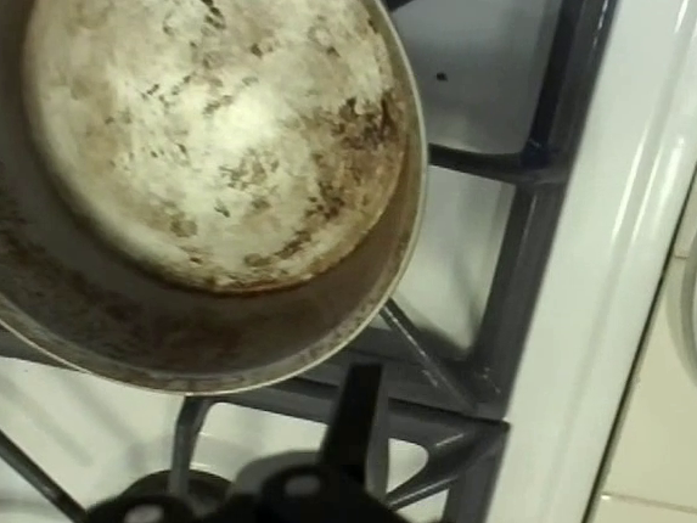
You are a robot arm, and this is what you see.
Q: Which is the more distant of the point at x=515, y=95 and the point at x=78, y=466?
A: The more distant is the point at x=78, y=466.
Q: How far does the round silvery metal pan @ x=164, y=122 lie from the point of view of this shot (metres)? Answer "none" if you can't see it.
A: 0.32m.
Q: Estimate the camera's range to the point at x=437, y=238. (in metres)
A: I'd say 0.38m.
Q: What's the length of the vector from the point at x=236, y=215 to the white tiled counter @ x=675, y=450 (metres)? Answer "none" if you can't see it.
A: About 0.21m, straight-line.
